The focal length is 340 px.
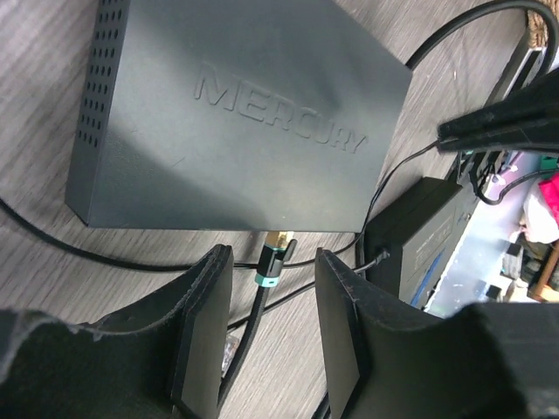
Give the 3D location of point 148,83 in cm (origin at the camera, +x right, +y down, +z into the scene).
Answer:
(-3.7, -3.6, 9.7)

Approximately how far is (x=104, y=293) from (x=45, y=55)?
0.279ft

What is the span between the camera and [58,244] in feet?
0.375

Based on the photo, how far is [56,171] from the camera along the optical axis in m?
0.109

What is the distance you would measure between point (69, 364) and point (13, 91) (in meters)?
0.092

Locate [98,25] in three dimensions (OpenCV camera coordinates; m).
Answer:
(-0.054, -0.055, 0.101)

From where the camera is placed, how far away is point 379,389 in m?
0.063

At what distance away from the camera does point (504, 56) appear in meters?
0.377

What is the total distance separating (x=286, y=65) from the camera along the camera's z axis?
5.10 inches

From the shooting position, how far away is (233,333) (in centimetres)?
19.7

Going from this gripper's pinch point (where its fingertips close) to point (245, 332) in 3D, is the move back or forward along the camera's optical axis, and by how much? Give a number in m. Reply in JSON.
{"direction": "forward", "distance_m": 0.036}

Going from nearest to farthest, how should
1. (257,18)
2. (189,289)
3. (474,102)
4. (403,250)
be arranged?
(189,289) → (257,18) → (403,250) → (474,102)

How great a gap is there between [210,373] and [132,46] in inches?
3.71

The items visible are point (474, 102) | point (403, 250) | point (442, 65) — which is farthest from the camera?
point (474, 102)

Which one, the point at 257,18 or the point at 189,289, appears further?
the point at 257,18

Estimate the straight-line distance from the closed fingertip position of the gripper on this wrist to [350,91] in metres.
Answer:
0.085

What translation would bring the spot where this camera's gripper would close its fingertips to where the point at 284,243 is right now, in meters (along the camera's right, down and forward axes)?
(0.005, -0.002, 0.025)

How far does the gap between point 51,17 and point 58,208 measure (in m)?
0.057

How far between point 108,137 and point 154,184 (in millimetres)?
19

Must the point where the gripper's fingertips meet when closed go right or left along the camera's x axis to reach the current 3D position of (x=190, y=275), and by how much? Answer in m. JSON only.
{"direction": "left", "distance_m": 0.024}

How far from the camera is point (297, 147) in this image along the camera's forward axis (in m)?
0.148

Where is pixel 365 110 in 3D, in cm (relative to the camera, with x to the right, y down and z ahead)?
(4.4, -5.2, 17.6)

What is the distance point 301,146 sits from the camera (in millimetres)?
150

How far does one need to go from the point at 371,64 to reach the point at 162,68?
109 millimetres

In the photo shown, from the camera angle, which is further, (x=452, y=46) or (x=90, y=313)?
(x=452, y=46)

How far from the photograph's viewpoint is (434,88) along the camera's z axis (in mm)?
279

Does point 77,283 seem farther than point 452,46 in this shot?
No
